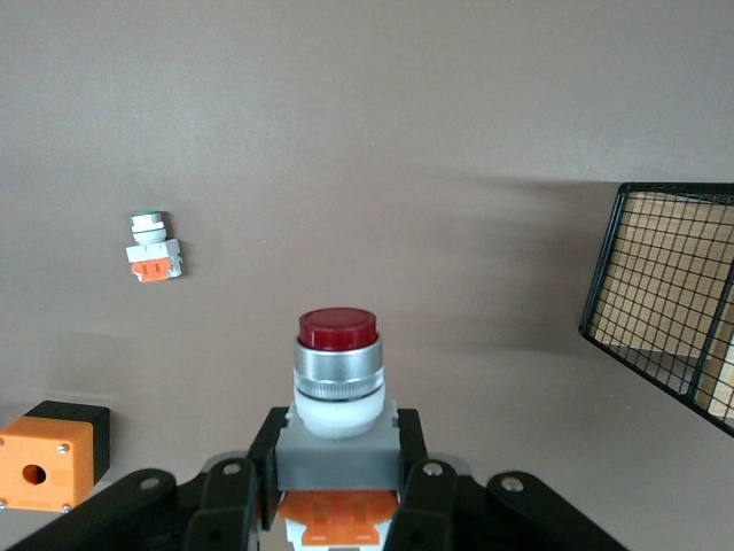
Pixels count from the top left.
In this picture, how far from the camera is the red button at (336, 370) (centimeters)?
~12.6 cm

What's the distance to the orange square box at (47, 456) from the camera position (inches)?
~16.0 in

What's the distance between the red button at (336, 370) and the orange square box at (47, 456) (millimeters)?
~425 mm

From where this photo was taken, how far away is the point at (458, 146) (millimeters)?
~416 mm

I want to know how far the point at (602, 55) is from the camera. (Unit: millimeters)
~401 mm

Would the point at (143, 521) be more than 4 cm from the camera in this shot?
yep

